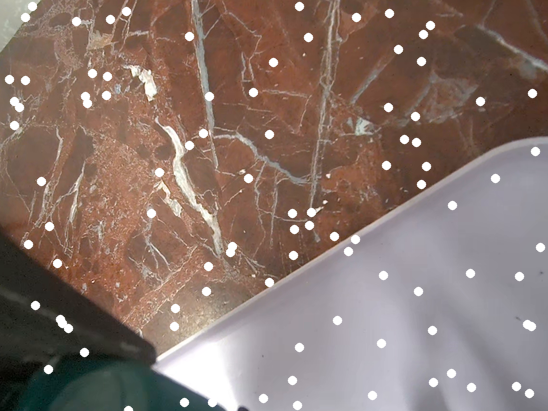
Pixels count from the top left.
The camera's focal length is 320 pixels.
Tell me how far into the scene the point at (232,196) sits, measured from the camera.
About 229 millimetres.
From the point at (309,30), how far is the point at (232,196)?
About 118 millimetres.
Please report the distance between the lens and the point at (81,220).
About 269 millimetres.
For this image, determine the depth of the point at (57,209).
About 283 millimetres.
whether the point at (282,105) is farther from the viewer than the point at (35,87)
No.
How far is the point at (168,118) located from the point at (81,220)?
About 117 millimetres.
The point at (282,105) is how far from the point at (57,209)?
About 228 millimetres.
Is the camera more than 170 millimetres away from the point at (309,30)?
Yes.
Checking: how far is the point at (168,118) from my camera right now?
About 264 millimetres.
